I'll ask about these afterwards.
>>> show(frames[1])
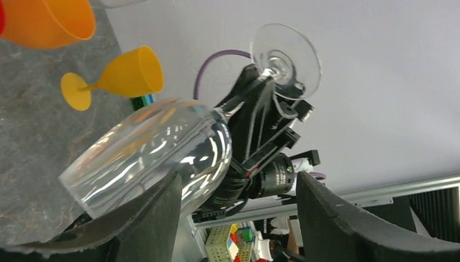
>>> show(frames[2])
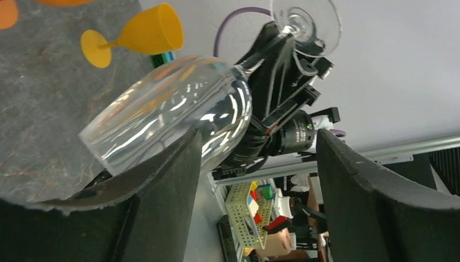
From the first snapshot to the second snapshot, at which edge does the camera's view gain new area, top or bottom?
bottom
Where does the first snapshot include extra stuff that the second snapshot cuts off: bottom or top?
top
